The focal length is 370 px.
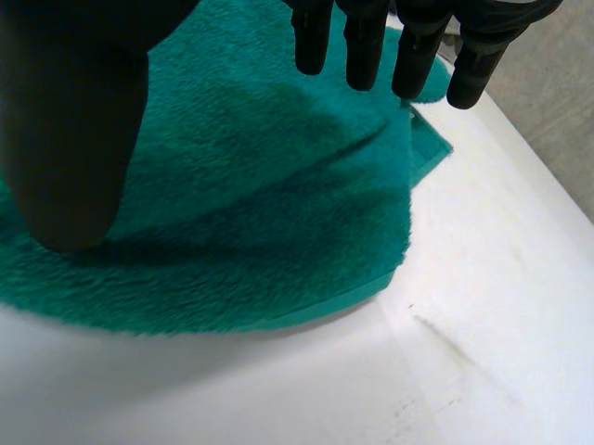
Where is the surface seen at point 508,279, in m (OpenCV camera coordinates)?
(0.165, 0.046, 0.279)

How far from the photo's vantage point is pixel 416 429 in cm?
15.8

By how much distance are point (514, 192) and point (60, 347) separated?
443 millimetres

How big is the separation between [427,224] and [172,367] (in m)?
0.200

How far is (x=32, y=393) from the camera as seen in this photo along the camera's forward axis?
9.8cm

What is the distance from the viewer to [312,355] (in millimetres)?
151

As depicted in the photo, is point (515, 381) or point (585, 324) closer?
point (515, 381)

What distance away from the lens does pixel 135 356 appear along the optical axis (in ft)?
0.381

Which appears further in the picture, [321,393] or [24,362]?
[321,393]

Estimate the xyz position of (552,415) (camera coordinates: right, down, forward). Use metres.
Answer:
(0.153, 0.116, 0.214)

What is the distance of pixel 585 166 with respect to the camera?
1.827ft

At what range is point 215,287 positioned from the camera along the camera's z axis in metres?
0.145

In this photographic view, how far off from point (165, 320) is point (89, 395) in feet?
0.104

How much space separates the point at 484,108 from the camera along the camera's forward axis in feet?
1.876

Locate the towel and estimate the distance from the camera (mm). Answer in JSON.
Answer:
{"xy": [261, 213], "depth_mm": 178}

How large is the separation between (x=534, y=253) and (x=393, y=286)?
0.711 feet

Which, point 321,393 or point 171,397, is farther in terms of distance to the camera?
point 321,393

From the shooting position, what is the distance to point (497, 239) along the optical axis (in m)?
0.310
